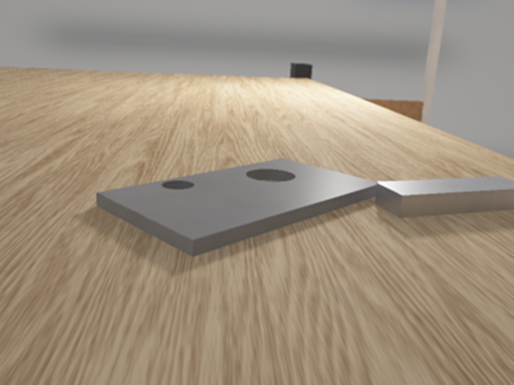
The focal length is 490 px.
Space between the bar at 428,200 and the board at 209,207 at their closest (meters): 0.01 m
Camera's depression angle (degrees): 17°
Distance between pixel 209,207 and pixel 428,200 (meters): 0.15 m
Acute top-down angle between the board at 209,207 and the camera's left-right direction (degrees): 45°
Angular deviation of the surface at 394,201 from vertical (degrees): 0°
